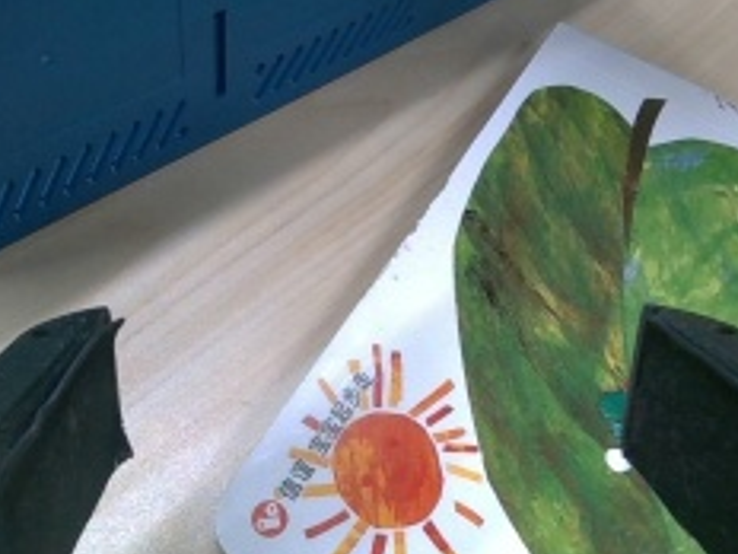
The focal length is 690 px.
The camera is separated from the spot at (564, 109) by twenty centimetres.
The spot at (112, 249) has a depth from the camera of seventeen centimetres.
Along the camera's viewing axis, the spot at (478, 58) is twenty-three centimetres out.
